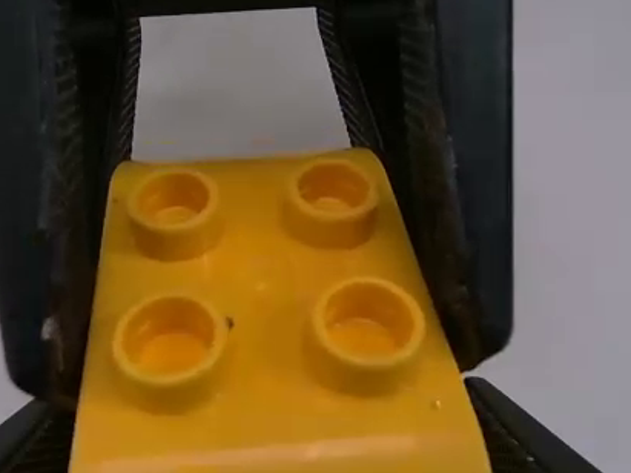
How far is the curved yellow block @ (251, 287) from where the fingertips are?
Answer: Something like 1.8 inches.
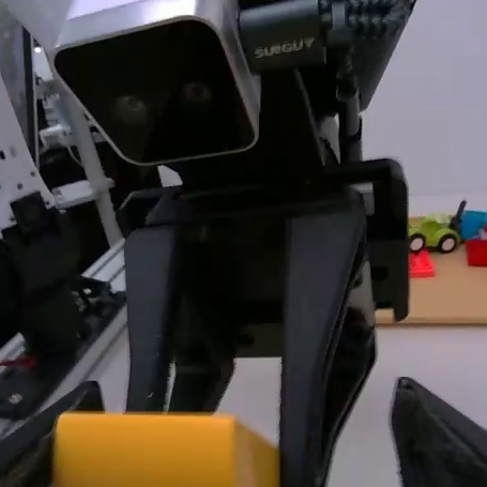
How far is the brick @ (155, 457) from where the fingertips are?
Answer: Something like 1.2 inches.
